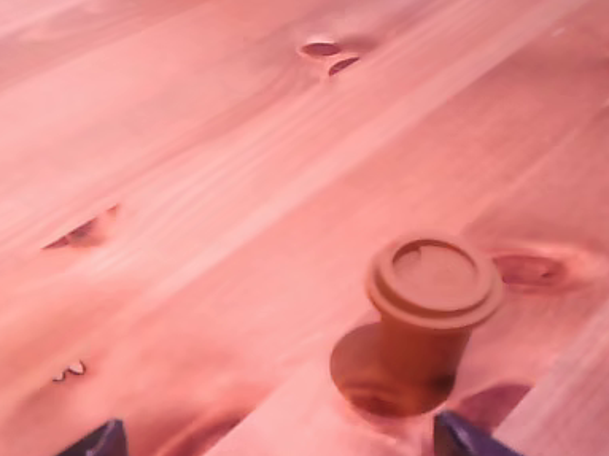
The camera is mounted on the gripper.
does the spot at (78, 237) sit closer to the lens than the spot at (341, 375) does
Reply YES or NO.
Answer: NO.
The spot at (492, 267) or the spot at (555, 30): which one is nearer the camera?
Answer: Looks like the spot at (492, 267).
Checking: how far is the capsule located at (430, 301) from my camera right now, in centimetres? Roughly is fine.
Answer: Estimated at 16 centimetres.
